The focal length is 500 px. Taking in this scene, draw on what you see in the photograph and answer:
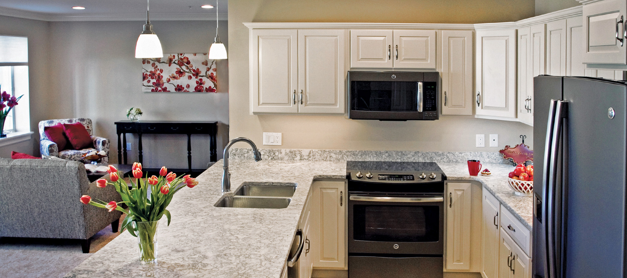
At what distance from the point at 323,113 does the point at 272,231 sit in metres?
1.69

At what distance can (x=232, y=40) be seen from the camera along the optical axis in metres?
3.94

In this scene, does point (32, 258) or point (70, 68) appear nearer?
point (32, 258)

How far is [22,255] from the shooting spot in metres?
4.03

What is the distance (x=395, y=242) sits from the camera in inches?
136

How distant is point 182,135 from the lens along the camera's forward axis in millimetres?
7418

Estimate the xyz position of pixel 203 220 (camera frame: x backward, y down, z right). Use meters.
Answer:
(-2.33, 0.38, -0.52)

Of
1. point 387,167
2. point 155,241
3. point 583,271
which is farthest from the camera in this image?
point 387,167

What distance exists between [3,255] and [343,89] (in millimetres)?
3052

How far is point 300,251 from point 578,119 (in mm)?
1209

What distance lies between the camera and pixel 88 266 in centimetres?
176

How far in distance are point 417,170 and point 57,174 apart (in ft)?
9.04

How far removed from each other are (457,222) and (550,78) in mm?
1908

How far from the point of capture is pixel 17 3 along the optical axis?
19.6 feet

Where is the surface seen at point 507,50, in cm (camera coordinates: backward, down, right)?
(-347, -62, 135)

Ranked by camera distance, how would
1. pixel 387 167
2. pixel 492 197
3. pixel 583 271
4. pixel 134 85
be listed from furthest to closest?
pixel 134 85 → pixel 387 167 → pixel 492 197 → pixel 583 271

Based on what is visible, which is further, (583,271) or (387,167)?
(387,167)

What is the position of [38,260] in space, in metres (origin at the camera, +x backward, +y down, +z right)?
(-3.94, 0.96, -2.18)

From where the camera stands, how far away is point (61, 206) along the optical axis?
393cm

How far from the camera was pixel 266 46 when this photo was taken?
12.1 feet

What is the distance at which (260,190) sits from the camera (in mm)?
3216

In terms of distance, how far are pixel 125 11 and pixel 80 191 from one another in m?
3.66

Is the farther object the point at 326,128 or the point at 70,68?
the point at 70,68
